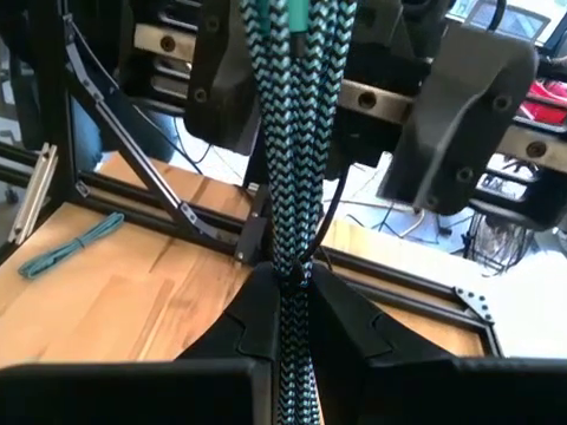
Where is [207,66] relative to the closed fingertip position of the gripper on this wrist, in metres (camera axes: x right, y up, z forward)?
(-0.031, 0.071, 0.027)

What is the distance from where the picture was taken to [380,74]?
0.467 ft

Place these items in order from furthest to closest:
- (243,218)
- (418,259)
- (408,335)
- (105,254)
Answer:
(418,259) → (243,218) → (105,254) → (408,335)

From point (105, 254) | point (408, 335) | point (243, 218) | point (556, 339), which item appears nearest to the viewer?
point (408, 335)

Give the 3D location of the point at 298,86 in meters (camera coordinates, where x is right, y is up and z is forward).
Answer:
(0.003, 0.026, 0.080)

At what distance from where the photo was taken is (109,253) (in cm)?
56.3

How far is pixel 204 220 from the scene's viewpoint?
0.658 meters

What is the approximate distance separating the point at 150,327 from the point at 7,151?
42.3 cm

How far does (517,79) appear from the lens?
0.391ft

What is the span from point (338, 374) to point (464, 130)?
9.3cm

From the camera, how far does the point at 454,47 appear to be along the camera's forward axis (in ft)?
0.392

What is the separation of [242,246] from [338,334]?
55.7 centimetres

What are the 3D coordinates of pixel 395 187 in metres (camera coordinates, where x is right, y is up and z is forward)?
(0.039, 0.009, 0.138)

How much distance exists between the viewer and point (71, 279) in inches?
20.16

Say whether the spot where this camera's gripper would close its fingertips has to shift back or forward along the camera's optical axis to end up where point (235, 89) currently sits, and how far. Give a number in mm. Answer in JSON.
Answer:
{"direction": "forward", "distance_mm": 23}

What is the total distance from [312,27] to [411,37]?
8.5cm

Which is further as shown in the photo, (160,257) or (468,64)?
(160,257)

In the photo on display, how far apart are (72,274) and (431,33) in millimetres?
535

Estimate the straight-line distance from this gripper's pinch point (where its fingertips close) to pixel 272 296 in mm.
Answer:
28

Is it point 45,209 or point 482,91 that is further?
point 45,209

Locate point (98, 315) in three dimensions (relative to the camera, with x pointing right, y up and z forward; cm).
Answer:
(-24.3, -13.6, 48.5)

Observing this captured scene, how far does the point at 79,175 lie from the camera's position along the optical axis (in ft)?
1.989

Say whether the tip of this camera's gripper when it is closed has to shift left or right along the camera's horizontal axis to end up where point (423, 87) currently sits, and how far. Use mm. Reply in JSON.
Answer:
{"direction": "right", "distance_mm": 40}

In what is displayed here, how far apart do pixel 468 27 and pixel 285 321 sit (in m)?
0.104

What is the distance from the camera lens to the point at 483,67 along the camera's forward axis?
0.118m

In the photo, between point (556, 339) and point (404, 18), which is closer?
point (404, 18)

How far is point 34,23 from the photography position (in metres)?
0.435
